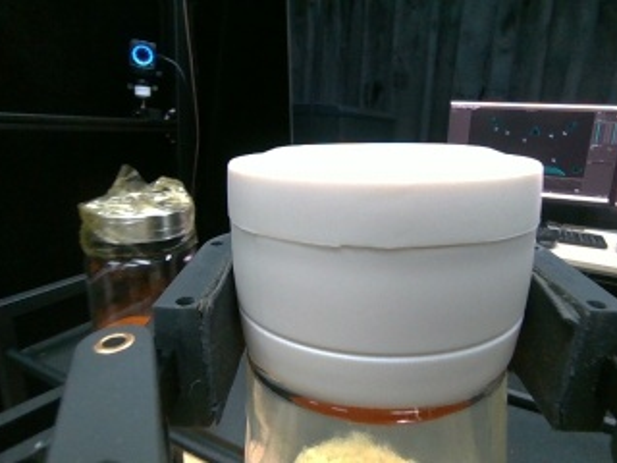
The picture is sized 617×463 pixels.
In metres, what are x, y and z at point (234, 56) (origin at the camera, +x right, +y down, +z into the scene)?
(-0.226, -0.536, 1.300)

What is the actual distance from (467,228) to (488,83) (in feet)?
7.154

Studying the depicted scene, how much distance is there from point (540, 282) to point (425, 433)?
37 mm

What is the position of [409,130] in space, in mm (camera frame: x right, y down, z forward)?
(535, -533, 2180)

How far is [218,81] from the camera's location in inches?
52.97

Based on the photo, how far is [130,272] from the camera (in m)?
0.208

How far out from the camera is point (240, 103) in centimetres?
132.3

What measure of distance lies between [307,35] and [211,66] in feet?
3.952

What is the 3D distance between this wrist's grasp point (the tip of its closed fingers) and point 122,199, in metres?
0.145

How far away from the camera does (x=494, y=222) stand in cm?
6.4

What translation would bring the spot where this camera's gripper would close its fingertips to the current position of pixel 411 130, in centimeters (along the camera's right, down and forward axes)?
(52.8, -53.8, 206.1)

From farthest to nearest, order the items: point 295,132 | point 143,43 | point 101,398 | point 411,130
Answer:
point 411,130 → point 295,132 → point 143,43 → point 101,398

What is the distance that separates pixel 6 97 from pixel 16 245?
36.6 cm

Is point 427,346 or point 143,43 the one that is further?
point 143,43

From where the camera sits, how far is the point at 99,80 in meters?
1.220

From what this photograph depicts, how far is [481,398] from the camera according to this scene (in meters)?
0.075

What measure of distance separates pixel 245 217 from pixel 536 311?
0.060m

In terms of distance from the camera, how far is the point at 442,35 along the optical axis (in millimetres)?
2020

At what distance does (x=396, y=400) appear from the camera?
7.0 centimetres

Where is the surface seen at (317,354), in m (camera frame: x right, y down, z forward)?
(0.002, 0.021, 0.071)

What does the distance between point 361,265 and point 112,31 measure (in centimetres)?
141.2

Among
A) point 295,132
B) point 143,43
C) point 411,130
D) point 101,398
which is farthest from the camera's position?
point 411,130

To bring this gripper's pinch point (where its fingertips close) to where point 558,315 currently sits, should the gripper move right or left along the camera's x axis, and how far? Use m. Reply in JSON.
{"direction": "right", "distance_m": 0.031}

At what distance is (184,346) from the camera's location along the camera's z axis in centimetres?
7.5

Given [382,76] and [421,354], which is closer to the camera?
[421,354]

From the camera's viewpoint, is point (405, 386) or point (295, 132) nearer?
point (405, 386)

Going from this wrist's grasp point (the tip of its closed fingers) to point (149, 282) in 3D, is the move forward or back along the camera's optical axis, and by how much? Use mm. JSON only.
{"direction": "forward", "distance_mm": 100}
